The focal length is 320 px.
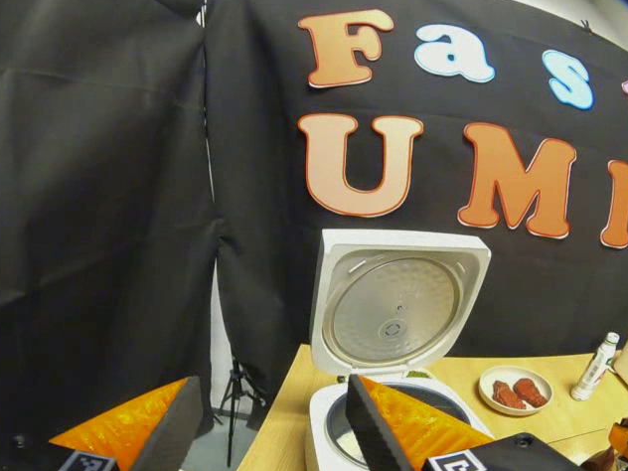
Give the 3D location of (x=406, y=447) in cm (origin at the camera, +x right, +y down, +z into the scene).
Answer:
(3.4, 7.8, 8.0)

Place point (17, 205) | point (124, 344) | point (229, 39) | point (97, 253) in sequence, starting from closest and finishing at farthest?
point (17, 205) → point (97, 253) → point (124, 344) → point (229, 39)

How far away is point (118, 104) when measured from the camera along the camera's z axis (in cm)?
51.2

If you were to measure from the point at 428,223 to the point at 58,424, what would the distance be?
992 mm

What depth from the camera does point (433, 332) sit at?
1.439 feet

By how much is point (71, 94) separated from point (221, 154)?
55.8 cm

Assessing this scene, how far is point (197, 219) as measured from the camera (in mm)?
874

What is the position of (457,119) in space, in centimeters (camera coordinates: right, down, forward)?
(39.6, -35.5, 74.6)

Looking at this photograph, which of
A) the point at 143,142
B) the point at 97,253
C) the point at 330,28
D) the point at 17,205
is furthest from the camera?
the point at 330,28

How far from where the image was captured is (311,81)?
83.1cm

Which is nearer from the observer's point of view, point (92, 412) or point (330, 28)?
point (92, 412)

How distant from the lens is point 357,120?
0.820m

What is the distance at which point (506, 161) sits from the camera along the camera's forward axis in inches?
28.65

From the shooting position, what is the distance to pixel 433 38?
0.711 metres

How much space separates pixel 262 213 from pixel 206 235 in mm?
194

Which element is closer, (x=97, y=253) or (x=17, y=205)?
(x=17, y=205)

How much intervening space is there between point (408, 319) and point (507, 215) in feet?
1.820

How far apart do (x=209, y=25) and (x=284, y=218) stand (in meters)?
0.836

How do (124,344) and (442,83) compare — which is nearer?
(124,344)

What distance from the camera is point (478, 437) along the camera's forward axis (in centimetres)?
7.9

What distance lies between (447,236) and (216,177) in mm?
753

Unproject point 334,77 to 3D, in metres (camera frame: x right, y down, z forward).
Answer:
(0.073, -0.517, 0.810)

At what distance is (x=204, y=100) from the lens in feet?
2.903
